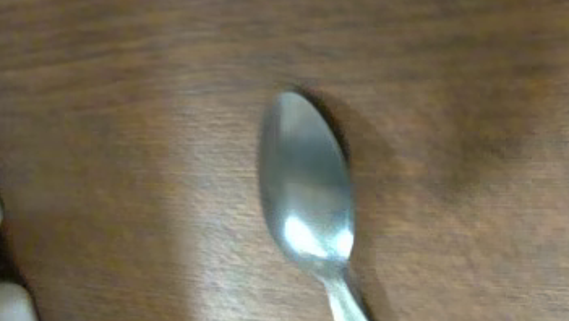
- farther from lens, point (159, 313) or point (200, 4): point (159, 313)
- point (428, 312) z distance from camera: 127 millimetres
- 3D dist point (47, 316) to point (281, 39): 148 millimetres
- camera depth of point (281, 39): 126 millimetres
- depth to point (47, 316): 211 millimetres
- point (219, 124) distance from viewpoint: 143 millimetres
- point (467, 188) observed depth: 113 millimetres
